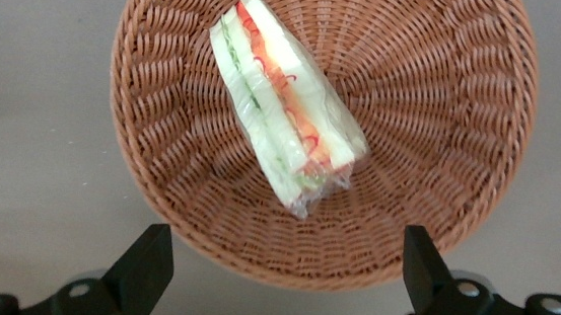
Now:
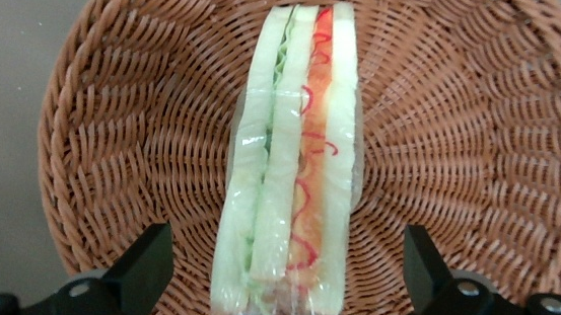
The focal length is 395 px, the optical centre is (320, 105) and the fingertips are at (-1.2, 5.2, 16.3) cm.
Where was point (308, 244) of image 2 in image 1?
[310, 135]
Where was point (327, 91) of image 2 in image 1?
[266, 49]
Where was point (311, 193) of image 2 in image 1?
[295, 109]
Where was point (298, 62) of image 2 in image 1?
[243, 47]
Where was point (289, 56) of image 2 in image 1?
[236, 48]
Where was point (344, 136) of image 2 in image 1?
[294, 65]
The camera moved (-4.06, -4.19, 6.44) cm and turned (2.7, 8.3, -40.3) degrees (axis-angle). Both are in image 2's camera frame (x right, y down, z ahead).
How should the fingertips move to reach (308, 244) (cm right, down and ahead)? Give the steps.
Same point in image 1: (310, 135)
Lens distortion: small
Without the rotation = (310, 135) rotated by (-2.7, -8.3, 40.3) degrees = (233, 119)
Disparity in y = 119 − 244 = -125 px
Pixels from centre = 119 − 105 = 14 px
Depth = (focal length × move down − pixels from centre × move ahead) ÷ disparity = (395 × (-4.19) − 14 × 6.44) ÷ (-125) = (-1655.05 − 90.16) ÷ (-125) = -1745.21 ÷ (-125) = 14.0 cm
Right of the camera = (x − centre x) × depth ÷ focal length = (308 − 320) × 14.0 ÷ 395 = -0.4 cm
Down from the camera = (y − centre y) × depth ÷ focal length = (244 − 105) × 14.0 ÷ 395 = 4.9 cm
From the fingertips = (right, down, depth) − fingertips = (-0.4, 4.9, 14.0) − (-1.2, 5.2, 16.3) = (0.8, -0.3, -2.3) cm
Would the fingertips close on that exact spot? yes
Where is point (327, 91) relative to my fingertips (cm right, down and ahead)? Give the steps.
Same point in image 1: (266, 49)
Lens distortion: small
Without the rotation = (266, 49) rotated by (-2.7, -8.3, 40.3) degrees = (256, 24)
Disparity in x = 256 − 327 = -71 px
Pixels from centre = 256 − 320 = -64 px
Depth = (focal length × move right − pixels from centre × move ahead) ÷ disparity = (395 × (-4.06) − (-64) × 6.44) ÷ (-71) = (-1603.7 − (-412.16)) ÷ (-71) = -1191.54 ÷ (-71) = 16.8 cm
Right of the camera = (x − centre x) × depth ÷ focal length = (327 − 320) × 16.8 ÷ 395 = 0.3 cm
Down from the camera = (y − centre y) × depth ÷ focal length = (91 − 105) × 16.8 ÷ 395 = -0.6 cm
From the fingertips = (right, down, depth) − fingertips = (0.3, -0.6, 16.8) − (-1.2, 5.2, 16.3) = (1.5, -5.8, 0.5) cm
Would the fingertips close on that exact spot? no
